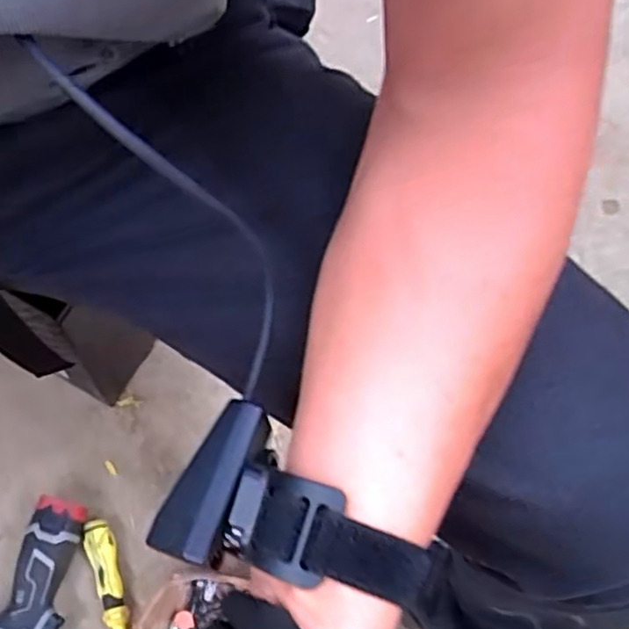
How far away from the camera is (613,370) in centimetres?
29.9

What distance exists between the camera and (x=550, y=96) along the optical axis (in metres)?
0.246

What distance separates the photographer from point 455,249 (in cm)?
24.1

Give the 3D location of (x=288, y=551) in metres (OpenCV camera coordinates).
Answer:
(-0.010, 0.081, 0.221)

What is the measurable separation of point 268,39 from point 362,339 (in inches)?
9.06

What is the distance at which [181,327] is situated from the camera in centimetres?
37.3

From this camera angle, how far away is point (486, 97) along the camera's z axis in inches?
9.64

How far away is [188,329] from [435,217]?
17.3cm

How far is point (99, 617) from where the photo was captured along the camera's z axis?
655 millimetres

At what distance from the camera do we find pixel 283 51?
40.8cm

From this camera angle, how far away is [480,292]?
0.796 ft

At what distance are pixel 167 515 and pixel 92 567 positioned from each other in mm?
468

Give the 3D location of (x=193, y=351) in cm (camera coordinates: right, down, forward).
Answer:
(-6.9, 2.3, 37.2)

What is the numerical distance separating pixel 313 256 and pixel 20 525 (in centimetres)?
54.1

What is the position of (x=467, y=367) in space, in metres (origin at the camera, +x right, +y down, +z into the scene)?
(0.050, 0.021, 0.241)

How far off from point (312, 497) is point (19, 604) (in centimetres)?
52.5

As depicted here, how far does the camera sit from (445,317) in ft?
0.787

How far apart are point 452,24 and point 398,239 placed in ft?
0.224
